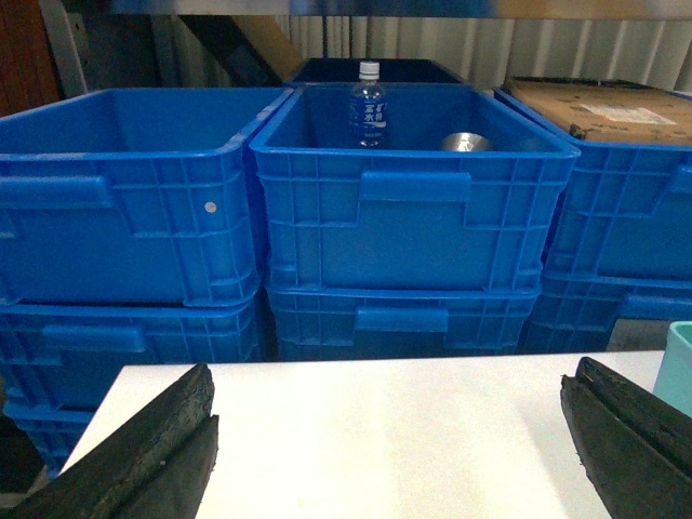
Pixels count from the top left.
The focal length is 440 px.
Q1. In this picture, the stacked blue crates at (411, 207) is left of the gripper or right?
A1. Right, as far as I can tell.

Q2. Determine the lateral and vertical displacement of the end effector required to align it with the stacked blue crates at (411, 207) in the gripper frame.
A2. To line the gripper up with the stacked blue crates at (411, 207) in its own frame, it should move 0.048 meters to the right and 0.095 meters down.

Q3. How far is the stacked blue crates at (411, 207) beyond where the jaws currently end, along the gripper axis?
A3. The stacked blue crates at (411, 207) is 0.326 meters ahead.

